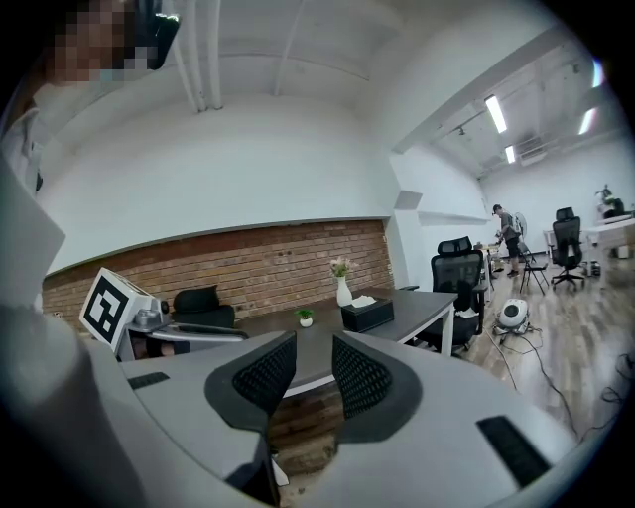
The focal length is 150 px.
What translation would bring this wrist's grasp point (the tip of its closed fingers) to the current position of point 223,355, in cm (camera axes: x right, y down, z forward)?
(-3.9, -0.2, -4.4)

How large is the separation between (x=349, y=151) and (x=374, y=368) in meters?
1.819

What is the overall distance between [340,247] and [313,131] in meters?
1.232

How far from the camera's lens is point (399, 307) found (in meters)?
0.737

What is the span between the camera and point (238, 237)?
109.4 cm

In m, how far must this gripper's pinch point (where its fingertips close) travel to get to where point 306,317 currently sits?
0.684

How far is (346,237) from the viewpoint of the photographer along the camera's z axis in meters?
1.396

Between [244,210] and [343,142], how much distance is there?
1.290m

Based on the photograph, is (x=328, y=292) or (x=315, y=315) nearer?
(x=315, y=315)

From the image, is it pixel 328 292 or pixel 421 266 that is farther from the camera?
pixel 421 266

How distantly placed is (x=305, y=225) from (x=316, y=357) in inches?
40.55

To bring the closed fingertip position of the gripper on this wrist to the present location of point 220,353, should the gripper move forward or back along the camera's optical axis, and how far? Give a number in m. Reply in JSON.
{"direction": "back", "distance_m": 0.042}

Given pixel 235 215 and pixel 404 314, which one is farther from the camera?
pixel 235 215

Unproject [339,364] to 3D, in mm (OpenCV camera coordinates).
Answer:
(19, 74, 91)

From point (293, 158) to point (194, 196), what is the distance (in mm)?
858

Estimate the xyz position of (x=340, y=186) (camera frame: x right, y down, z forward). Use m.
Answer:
(0.258, -0.659, 1.285)

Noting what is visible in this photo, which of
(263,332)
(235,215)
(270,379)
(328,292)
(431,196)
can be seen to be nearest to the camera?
(270,379)

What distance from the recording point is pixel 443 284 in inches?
45.73

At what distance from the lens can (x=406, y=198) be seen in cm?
134.8

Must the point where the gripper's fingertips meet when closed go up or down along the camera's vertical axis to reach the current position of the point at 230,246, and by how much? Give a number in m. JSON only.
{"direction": "up", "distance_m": 0.140}

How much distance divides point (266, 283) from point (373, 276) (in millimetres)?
1018

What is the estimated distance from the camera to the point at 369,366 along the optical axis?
6.4 centimetres

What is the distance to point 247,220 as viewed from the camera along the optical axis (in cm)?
100.1

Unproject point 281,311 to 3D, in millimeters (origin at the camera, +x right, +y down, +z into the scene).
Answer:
(-244, 416, 1124)

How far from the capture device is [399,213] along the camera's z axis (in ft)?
4.635

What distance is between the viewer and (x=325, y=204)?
1.213m

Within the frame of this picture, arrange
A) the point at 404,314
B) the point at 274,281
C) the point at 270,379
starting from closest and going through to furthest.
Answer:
1. the point at 270,379
2. the point at 404,314
3. the point at 274,281
